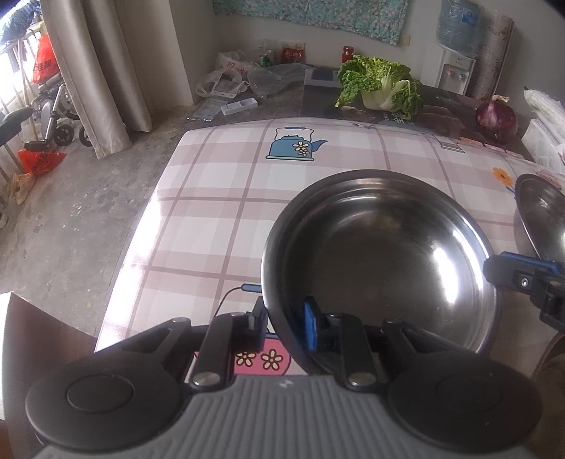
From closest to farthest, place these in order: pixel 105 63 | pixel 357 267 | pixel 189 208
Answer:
pixel 357 267 → pixel 189 208 → pixel 105 63

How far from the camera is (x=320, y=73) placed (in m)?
0.522

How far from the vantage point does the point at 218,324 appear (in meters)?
0.090

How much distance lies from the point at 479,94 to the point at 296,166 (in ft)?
6.389

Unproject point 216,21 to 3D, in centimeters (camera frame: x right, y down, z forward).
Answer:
(-45.0, -146.5, 125.7)

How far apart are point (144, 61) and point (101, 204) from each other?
2.683 feet

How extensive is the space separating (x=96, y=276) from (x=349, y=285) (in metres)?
0.913

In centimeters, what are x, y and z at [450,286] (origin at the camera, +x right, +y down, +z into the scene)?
(12.3, 3.4, 16.4)

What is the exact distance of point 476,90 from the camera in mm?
1250

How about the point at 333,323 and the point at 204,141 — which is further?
the point at 204,141

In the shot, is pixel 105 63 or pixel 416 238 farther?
pixel 105 63

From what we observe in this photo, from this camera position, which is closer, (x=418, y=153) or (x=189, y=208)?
(x=189, y=208)

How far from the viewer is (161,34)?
0.910 meters

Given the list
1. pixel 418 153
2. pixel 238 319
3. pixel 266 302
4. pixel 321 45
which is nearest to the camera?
pixel 238 319

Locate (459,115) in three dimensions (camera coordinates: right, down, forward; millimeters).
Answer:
(385, -276, 436)

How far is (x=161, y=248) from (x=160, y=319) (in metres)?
0.067

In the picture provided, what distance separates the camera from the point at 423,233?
17.8 centimetres

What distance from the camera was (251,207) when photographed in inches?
9.39

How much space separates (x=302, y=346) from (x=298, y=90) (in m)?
1.495

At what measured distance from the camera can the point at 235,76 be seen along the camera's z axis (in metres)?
1.344

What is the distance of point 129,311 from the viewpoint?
18.7cm

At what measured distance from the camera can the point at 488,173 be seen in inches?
10.30

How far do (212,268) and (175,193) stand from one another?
0.104m
